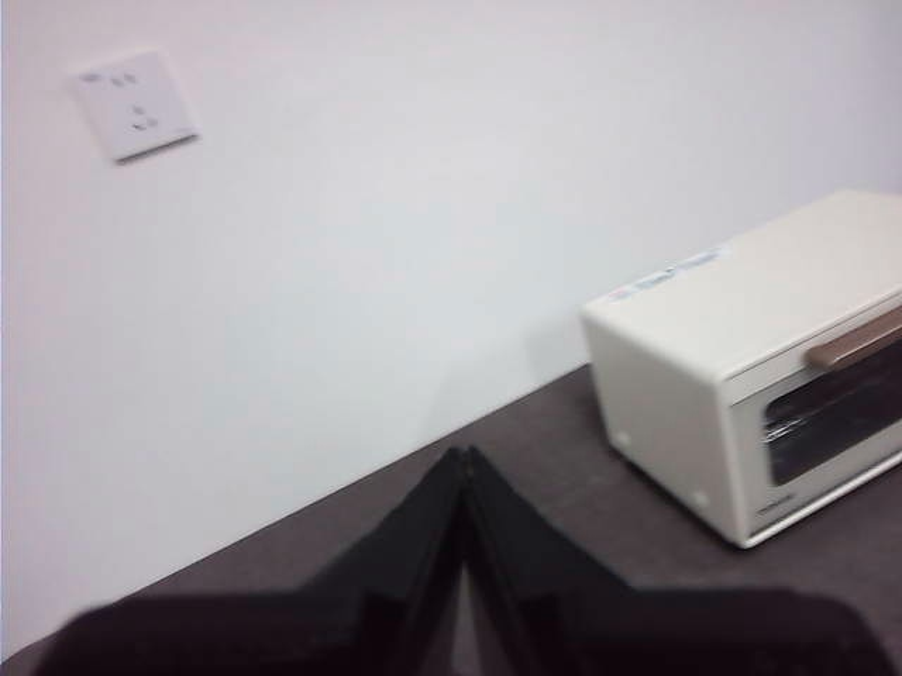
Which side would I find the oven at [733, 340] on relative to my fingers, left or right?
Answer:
The side of the gripper that the oven at [733, 340] is on is the right.
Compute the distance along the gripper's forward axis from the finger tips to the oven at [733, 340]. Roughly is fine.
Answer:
For the fingertips to be even with the oven at [733, 340], the arm must advance 37 centimeters.
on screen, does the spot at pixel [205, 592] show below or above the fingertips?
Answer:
The spot at pixel [205, 592] appears below the fingertips in the picture.
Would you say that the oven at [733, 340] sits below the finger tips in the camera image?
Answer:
No.
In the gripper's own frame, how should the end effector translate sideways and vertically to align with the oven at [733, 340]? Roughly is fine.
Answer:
To center the oven at [733, 340] on the tool axis, the gripper moves 21 centimeters to the right and 11 centimeters down.
